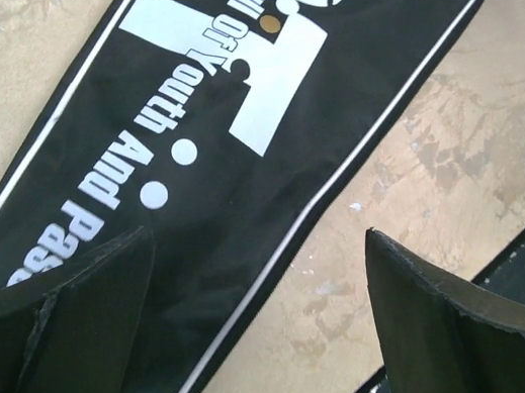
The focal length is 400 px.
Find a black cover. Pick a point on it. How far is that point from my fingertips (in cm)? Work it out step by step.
Where the fingertips would meet: pixel (257, 239), depth ≈ 14.8 cm
Black cover: pixel (245, 72), depth ≈ 21.1 cm
Ahead = object depth − fingertip depth = 21.1 − 14.8 = 6.3 cm
Right of the fingertips ≈ -1.0 cm
Down from the fingertips ≈ -7.9 cm
Distance = √(ahead² + right² + down²) = √(6.3² + (-1.0)² + (-7.9)²) = 10.2 cm
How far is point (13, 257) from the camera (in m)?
0.160
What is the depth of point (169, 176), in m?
0.181
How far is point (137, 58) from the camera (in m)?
0.198
